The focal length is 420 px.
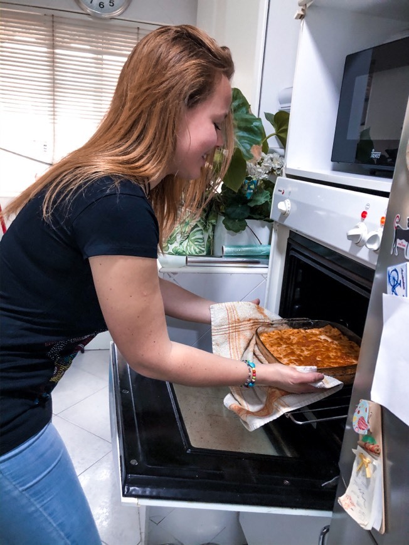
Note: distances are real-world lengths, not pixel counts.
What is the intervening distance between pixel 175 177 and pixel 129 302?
45 cm

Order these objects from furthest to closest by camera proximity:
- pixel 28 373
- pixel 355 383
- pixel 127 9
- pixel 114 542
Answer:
pixel 127 9 > pixel 114 542 > pixel 28 373 > pixel 355 383

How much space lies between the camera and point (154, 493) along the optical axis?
0.69m

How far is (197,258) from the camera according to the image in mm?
1403

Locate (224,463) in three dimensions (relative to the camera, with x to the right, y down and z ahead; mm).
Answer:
(36, 351, 767)

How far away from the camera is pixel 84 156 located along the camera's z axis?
2.44 ft

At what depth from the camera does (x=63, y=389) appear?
232 cm

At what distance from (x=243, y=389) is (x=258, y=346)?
121 millimetres

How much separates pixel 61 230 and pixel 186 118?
0.30 meters

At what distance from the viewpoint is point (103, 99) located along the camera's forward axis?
296cm

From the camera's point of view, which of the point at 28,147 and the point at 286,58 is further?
the point at 28,147

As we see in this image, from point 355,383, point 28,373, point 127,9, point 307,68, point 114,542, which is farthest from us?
point 127,9

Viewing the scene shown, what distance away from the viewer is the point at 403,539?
0.53 metres

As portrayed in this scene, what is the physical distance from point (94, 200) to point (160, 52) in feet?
1.01

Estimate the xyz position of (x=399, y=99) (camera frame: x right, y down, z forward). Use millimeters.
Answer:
(404, -359, 866)

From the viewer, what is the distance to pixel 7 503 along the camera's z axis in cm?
75

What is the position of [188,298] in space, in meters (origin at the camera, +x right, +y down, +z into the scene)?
(-0.04, 0.07, 1.11)

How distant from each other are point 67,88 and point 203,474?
9.32ft

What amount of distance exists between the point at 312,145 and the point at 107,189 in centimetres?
66

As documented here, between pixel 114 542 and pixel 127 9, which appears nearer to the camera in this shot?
pixel 114 542

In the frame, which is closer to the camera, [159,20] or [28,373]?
[28,373]

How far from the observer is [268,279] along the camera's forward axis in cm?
123

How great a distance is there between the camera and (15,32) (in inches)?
107
